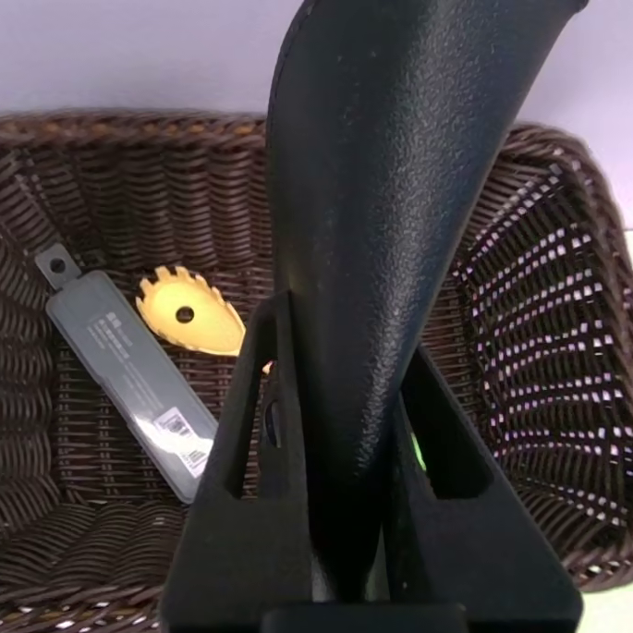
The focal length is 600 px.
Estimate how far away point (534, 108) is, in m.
0.266
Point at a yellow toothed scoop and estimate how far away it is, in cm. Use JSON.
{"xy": [188, 311], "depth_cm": 32.0}
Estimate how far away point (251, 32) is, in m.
0.220
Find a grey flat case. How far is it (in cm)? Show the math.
Position in the image: (120, 371)
Edge pixels: (113, 403), (172, 361)
Apparent size = sqrt((172 - 113)**2 + (403 - 361)**2) = 72 px
Real size ~ 3.5 cm
Depth = focal length * real size / apparent size = 600 * 3.5 / 72 = 29.2 cm
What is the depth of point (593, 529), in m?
0.242
